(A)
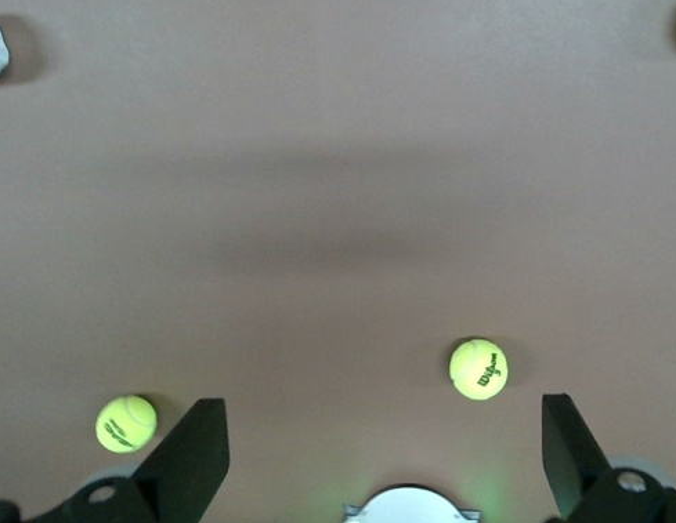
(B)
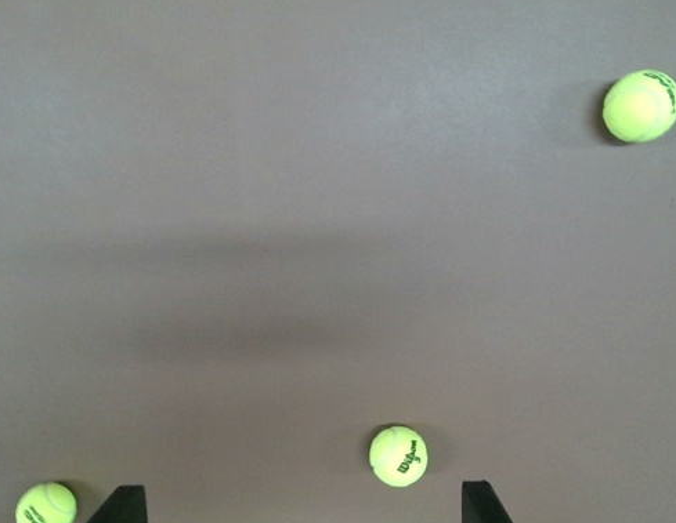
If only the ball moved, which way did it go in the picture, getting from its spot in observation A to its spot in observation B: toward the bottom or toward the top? toward the bottom
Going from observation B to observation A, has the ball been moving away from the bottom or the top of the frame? the bottom
